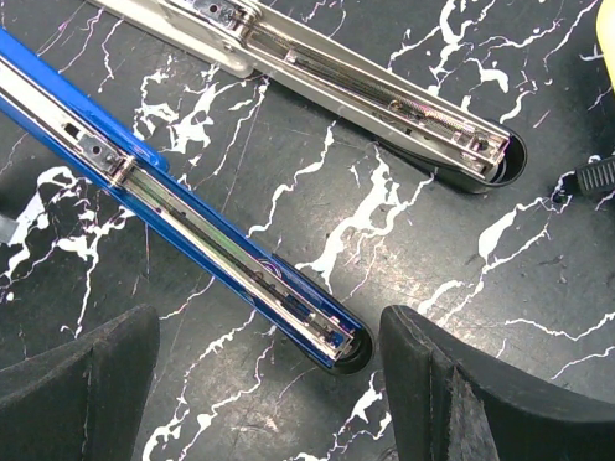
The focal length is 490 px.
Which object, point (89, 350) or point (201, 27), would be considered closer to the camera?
point (89, 350)

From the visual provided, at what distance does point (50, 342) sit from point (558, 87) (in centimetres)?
28.6

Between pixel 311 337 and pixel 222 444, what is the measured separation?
77 millimetres

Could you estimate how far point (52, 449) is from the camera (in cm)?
7.9

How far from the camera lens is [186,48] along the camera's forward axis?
0.849ft

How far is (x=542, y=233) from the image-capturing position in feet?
0.763

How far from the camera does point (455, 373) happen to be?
89 millimetres

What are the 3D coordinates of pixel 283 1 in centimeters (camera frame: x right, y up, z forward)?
(-1.3, 11.9, 26.1)

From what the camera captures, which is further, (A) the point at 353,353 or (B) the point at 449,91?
(B) the point at 449,91

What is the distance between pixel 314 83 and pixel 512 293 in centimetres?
13.6

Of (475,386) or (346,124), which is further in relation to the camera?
(346,124)

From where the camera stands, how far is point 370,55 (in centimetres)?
25.3

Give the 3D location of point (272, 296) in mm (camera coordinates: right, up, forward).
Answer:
(-16, -29, 215)

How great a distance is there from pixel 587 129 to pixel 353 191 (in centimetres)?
11.5

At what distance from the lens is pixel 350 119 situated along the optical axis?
240 mm

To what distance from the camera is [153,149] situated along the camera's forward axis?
25.4 centimetres

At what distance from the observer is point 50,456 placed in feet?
0.254
